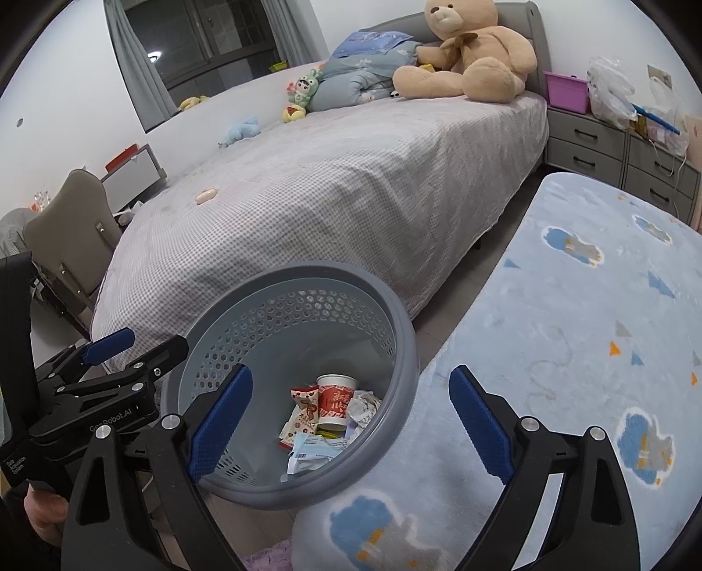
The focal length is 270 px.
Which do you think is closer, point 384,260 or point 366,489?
point 366,489

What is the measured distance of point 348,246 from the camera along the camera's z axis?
453 mm

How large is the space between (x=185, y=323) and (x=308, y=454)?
256mm

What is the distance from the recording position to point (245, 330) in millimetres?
342

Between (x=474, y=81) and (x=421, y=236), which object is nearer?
(x=421, y=236)

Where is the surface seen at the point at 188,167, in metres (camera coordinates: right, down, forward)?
(-1.015, -0.789, 1.318)

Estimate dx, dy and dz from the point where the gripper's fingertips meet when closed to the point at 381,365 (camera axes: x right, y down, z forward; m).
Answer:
(0.039, 0.059, 0.223)

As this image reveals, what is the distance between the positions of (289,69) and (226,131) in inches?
27.27

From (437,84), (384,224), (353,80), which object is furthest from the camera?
(353,80)

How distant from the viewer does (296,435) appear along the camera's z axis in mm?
381

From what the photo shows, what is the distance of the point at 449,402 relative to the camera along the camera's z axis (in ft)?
0.58

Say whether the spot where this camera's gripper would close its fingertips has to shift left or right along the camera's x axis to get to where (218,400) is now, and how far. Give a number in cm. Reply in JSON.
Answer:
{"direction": "left", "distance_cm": 4.9}

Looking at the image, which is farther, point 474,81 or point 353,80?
point 353,80

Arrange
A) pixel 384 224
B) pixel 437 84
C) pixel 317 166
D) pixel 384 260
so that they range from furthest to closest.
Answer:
pixel 437 84 > pixel 384 260 > pixel 384 224 > pixel 317 166

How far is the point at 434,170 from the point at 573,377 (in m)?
0.49

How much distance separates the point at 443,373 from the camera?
0.635 ft

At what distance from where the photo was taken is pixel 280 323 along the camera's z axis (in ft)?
1.20

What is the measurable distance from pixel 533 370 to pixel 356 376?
0.29m

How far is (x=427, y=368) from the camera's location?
0.20 m

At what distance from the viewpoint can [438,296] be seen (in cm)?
80.4

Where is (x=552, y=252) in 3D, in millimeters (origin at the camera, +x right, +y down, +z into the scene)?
(228, -48, 242)

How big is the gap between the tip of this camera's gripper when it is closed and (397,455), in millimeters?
85

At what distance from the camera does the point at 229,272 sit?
35.0cm

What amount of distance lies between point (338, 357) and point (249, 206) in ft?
0.89

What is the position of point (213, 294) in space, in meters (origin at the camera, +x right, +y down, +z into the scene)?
(-0.196, 0.001, 0.349)

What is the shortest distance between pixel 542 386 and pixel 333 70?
69.99 inches

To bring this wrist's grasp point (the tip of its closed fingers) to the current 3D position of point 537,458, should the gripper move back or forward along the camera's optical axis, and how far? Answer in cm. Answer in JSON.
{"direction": "back", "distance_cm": 7.9}
